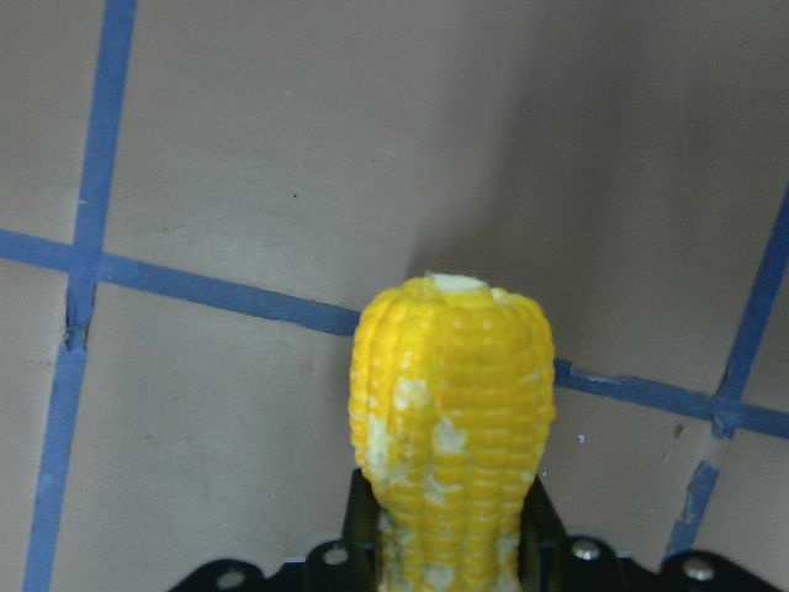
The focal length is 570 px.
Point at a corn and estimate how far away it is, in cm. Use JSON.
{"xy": [450, 406], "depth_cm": 13.3}
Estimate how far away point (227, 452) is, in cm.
20.9
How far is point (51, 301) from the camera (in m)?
0.198
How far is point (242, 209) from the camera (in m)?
0.194
